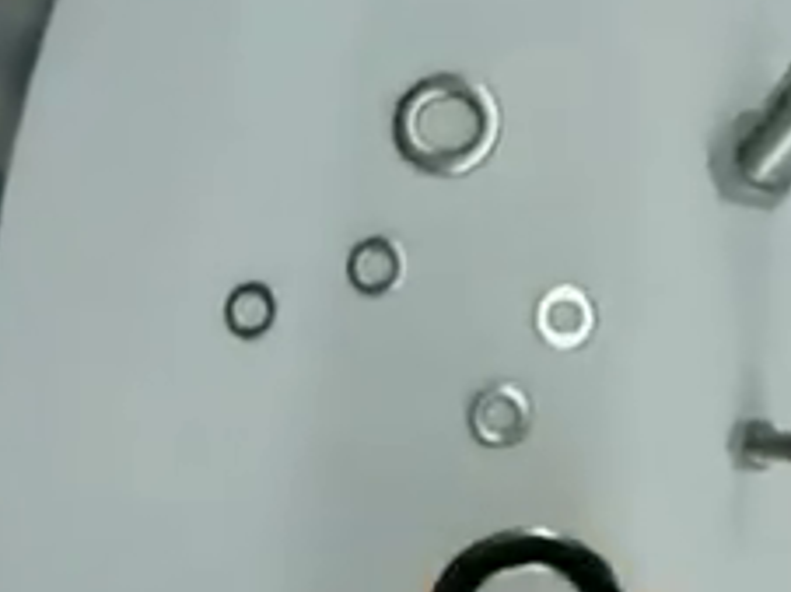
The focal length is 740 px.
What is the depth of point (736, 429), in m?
0.22
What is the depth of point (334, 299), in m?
0.23
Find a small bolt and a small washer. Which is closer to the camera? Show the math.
Small bolt: pixel (757, 446), depth ≈ 20.6 cm
Small washer: pixel (446, 117), depth ≈ 24.4 cm
Comparison: 20.6 < 24.4
Closer: small bolt
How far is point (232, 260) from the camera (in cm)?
23.6
